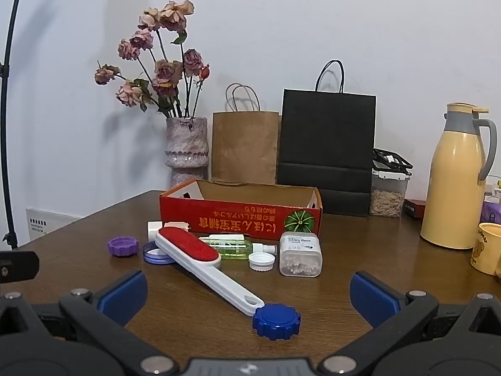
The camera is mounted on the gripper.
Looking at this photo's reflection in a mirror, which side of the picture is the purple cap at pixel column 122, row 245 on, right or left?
Right

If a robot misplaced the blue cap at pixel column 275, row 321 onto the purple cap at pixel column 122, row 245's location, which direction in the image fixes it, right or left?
Right

